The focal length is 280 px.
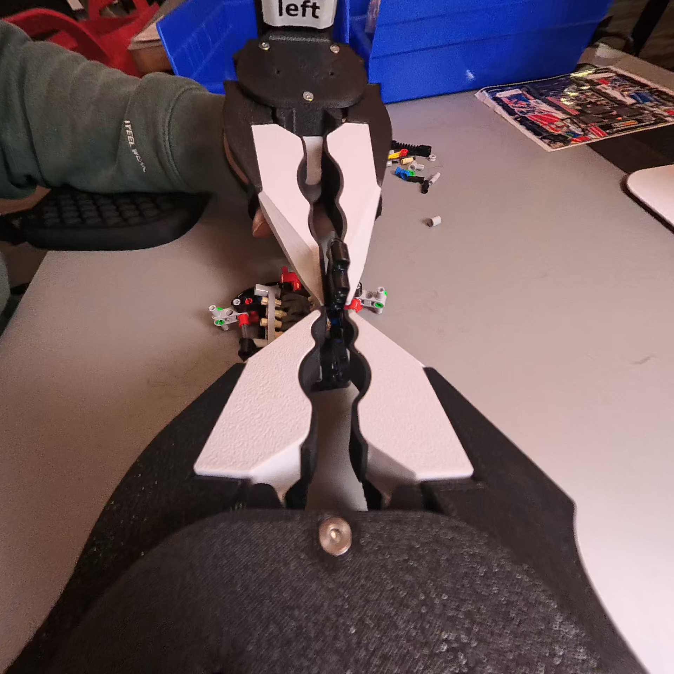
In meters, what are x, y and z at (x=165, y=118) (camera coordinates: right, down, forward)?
(-0.144, -0.184, 0.238)

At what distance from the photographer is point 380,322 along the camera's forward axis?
0.658ft

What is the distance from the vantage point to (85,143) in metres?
0.25

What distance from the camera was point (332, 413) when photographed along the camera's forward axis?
6.65 inches

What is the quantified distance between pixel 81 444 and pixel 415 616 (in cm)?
21.3

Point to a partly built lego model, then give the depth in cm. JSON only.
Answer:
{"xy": [266, 314], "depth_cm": 17.1}

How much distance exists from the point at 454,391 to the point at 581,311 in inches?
6.76

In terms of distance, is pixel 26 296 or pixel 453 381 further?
pixel 26 296

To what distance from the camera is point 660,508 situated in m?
0.13

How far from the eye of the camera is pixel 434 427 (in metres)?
0.07

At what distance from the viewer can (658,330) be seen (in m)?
0.18

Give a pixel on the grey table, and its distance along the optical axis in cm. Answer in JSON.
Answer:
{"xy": [510, 328], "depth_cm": 18.9}

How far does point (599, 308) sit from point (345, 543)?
0.761 feet

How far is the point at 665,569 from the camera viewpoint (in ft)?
0.40

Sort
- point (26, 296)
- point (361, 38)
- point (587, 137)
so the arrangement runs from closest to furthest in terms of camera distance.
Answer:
point (26, 296) < point (587, 137) < point (361, 38)

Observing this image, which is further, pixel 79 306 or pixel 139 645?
pixel 79 306

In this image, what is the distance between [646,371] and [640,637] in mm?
128

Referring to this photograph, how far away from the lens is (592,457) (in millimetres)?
145

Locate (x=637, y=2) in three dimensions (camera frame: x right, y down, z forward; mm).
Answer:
(2655, -2955, 2497)

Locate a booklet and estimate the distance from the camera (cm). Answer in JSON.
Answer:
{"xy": [580, 105], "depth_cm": 34.1}
